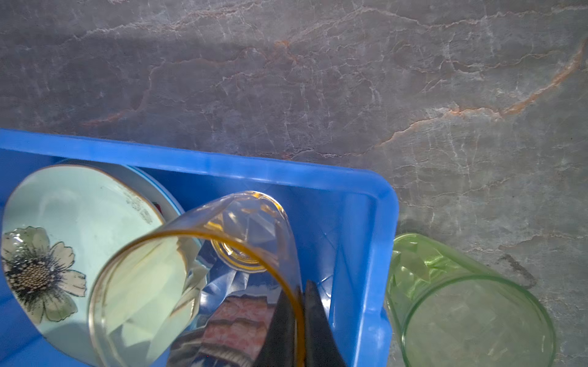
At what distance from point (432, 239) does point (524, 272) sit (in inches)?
3.60

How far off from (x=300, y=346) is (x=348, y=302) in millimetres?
100

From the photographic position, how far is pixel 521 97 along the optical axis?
0.601ft

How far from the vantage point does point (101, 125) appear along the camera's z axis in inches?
9.13

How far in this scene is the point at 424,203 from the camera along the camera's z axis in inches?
7.97

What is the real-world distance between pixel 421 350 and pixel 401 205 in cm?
11.0

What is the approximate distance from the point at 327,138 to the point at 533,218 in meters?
0.206

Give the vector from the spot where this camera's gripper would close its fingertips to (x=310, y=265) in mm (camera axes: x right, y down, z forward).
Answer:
(15, 36, 123)

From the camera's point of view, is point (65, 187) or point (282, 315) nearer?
point (282, 315)

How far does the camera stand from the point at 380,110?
19.7 cm

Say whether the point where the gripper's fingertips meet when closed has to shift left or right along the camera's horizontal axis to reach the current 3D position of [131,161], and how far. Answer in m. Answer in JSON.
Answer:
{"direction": "left", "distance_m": 0.098}

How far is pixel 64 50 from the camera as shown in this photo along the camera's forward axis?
0.745 feet

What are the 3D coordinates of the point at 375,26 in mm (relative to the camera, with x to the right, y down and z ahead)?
(71, -129, 189)

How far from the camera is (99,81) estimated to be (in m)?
0.227

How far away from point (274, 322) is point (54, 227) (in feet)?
0.890

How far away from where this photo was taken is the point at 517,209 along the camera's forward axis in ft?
0.637

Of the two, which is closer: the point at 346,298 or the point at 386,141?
the point at 346,298

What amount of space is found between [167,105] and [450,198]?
302 millimetres

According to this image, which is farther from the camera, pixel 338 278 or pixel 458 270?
pixel 338 278

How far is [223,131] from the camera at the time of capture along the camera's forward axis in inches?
8.53

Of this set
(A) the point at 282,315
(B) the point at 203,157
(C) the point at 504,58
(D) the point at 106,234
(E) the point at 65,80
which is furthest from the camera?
(E) the point at 65,80

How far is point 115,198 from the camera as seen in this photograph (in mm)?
189

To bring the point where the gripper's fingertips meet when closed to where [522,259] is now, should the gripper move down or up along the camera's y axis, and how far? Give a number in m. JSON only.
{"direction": "down", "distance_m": 0.024}

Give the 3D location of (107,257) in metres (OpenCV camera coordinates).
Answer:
(-0.191, 0.077, 0.207)

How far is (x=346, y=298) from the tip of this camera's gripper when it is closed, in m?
0.080

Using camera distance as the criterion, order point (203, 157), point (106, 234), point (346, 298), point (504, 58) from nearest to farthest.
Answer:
1. point (203, 157)
2. point (346, 298)
3. point (504, 58)
4. point (106, 234)

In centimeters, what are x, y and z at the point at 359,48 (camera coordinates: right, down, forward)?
(5.8, -11.2, 19.3)
